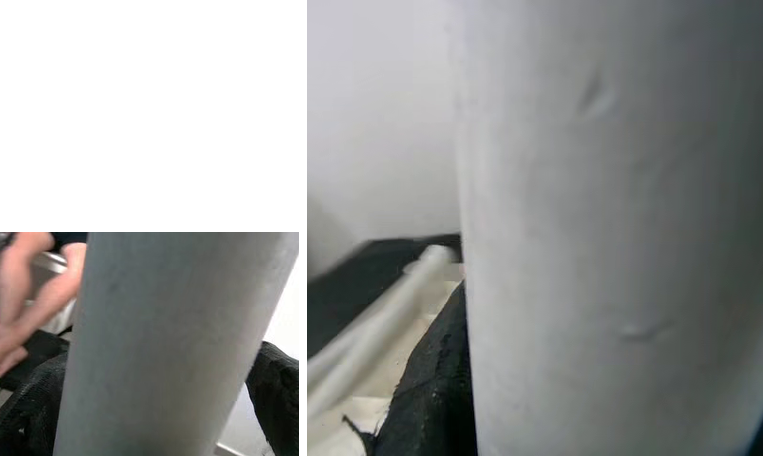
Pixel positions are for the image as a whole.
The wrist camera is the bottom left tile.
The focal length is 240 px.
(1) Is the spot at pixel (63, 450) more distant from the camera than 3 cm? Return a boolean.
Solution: True
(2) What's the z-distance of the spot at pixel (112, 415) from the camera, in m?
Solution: About 0.054 m
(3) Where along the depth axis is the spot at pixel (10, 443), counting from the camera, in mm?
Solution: About 61 mm
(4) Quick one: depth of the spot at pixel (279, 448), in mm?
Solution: About 69 mm
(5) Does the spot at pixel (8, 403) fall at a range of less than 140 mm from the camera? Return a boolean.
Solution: True
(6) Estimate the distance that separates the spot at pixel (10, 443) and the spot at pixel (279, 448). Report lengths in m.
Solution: About 0.073 m
